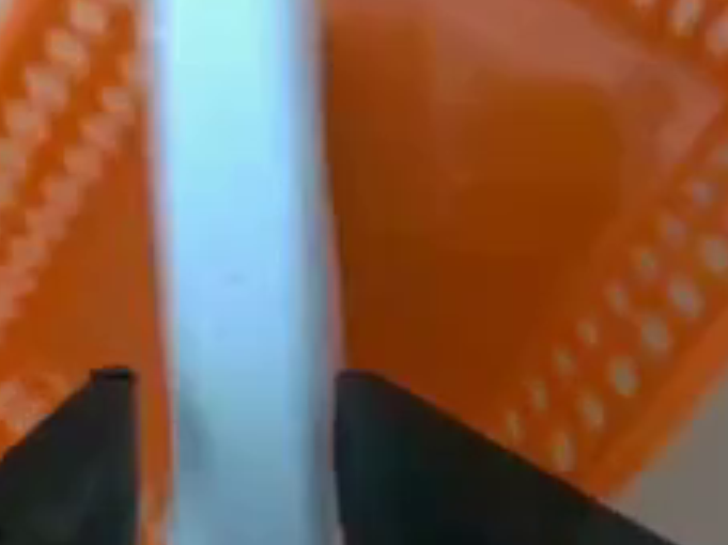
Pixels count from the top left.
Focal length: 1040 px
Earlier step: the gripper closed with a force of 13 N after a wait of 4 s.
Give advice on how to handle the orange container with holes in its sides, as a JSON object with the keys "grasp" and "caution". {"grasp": "pinch the rim or a side wall", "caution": "keep it level so nothing inside slides or falls out"}
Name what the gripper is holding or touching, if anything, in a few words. A long, pale bluish-white object
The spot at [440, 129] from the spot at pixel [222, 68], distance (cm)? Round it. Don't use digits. Ten centimetres
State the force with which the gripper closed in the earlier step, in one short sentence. The gripper closed with a force of 13 N.
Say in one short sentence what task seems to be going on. The gripper seems to be moving a pale object into or out of an orange container.
